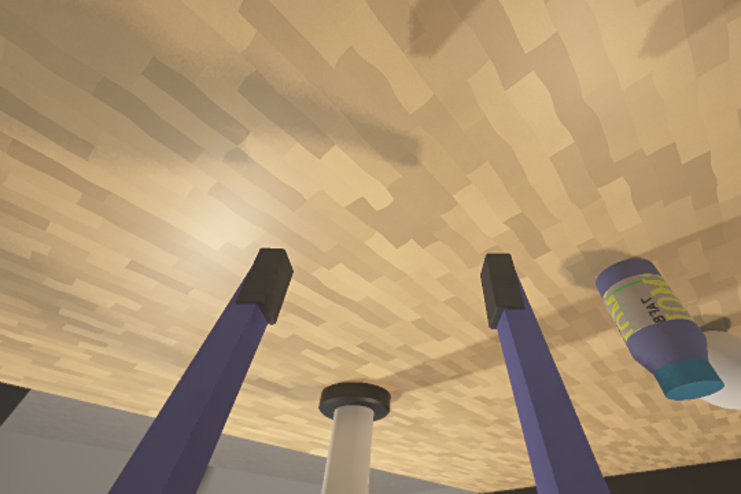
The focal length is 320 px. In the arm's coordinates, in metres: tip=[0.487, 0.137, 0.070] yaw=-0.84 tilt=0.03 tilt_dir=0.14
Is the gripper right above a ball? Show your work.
Ball: at (740, 371)
Going straight down, the gripper lands at: (392, 173)
Error right in the picture ≈ 0.284 m
Error up in the picture ≈ -0.152 m
Picture right, in the arm's axes = (cos(yaw), sin(yaw)) = (cos(-0.84), sin(-0.84)) = (0.667, -0.745)
Picture up, in the arm's axes = (-sin(yaw), cos(yaw)) = (0.745, 0.667)
Move = error right * picture right + error up * picture up = 0.284 * (0.667, -0.745) + (-0.152) * (0.745, 0.667) = (0.076, -0.313) m
Target = tip + move = (0.487, 0.137) + (0.076, -0.313) = (0.563, -0.176) m
Distance to move = sqrt(0.076^2 + (-0.313)^2) = 0.322 m
Lined up (within 0.02 m)? 0.322 >= 0.02, so no
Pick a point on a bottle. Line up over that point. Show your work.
Bottle: at (657, 330)
Going straight down, the gripper lands at: (392, 173)
Error right in the picture ≈ 0.166 m
Error up in the picture ≈ -0.075 m
Picture right, in the arm's axes = (cos(yaw), sin(yaw)) = (cos(-0.84), sin(-0.84)) = (0.667, -0.745)
Picture up, in the arm's axes = (-sin(yaw), cos(yaw)) = (0.745, 0.667)
Move = error right * picture right + error up * picture up = 0.166 * (0.667, -0.745) + (-0.075) * (0.745, 0.667) = (0.055, -0.174) m
Target = tip + move = (0.487, 0.137) + (0.055, -0.174) = (0.542, -0.037) m
Distance to move = sqrt(0.055^2 + (-0.174)^2) = 0.182 m
Lined up to begin with (within 0.02 m)? 0.182 >= 0.02, so no
